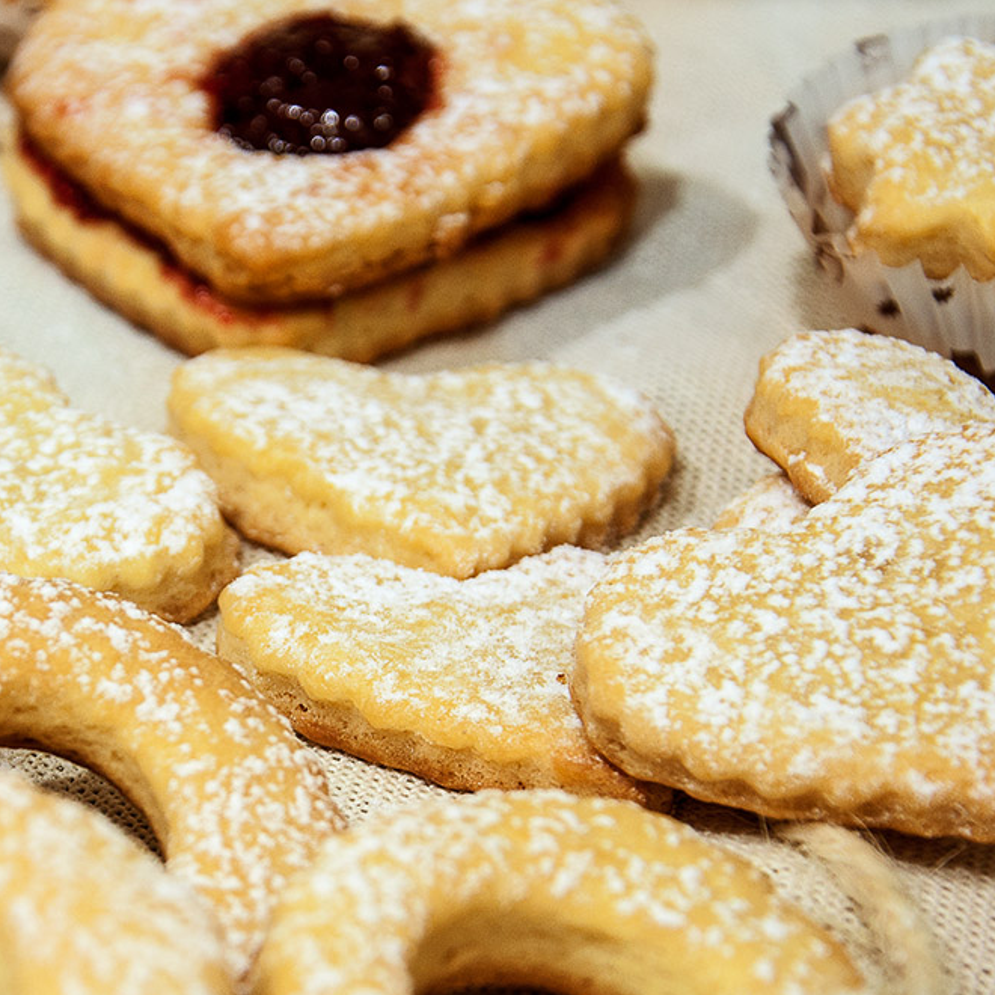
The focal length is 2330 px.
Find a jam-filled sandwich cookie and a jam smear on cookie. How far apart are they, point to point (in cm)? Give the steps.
Jam-filled sandwich cookie: at (326, 143), depth ≈ 25.0 cm
Jam smear on cookie: at (321, 85), depth ≈ 25.5 cm
Difference across the image ≈ 0.7 cm
Depth difference = 25.5 - 25.0 = 0.5 cm
Distance = √(difference across the image² + depth difference²) = √(0.7² + 0.5²) = 0.9 cm
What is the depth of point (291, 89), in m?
0.26
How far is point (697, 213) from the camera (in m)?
0.28
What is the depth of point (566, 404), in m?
0.24
